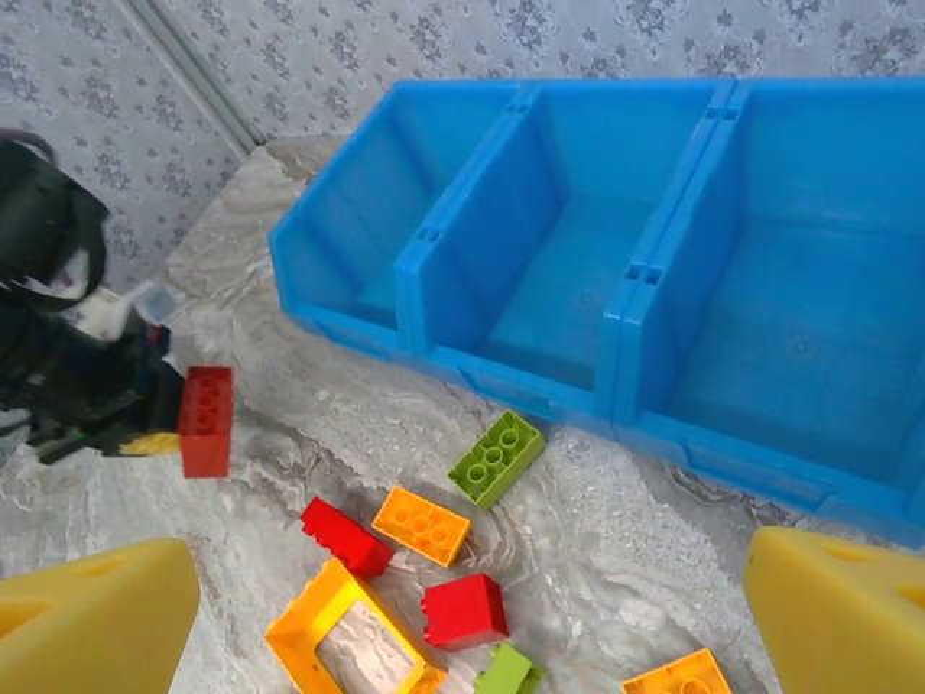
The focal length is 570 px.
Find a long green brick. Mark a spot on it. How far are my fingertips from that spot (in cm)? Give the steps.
Where the fingertips would meet: at (470, 561), depth ≈ 9.3 cm
Long green brick: at (512, 444), depth ≈ 39.2 cm
Forward = object depth − fingertip depth = 39.2 − 9.3 = 29.9 cm
Right of the fingertips ≈ 3.2 cm
Down from the fingertips ≈ 3.2 cm
Straight-line distance = √(forward² + right² + down²) = √(29.9² + 3.2² + 3.2²) = 30.2 cm
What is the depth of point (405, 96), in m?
0.519
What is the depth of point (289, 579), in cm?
40.6
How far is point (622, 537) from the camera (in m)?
0.343
